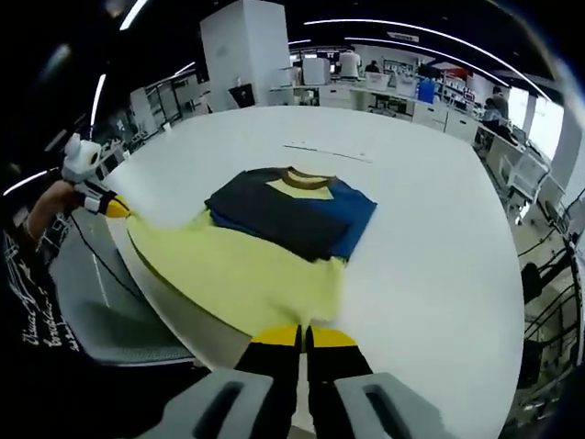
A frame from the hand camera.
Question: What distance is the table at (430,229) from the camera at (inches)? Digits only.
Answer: 11.8

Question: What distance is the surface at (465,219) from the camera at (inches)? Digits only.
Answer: 12.0

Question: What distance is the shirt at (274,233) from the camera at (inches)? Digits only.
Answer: 12.7

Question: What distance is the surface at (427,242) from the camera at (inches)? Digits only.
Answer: 11.0

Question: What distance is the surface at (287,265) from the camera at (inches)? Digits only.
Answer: 10.4

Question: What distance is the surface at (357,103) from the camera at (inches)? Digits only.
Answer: 85.0

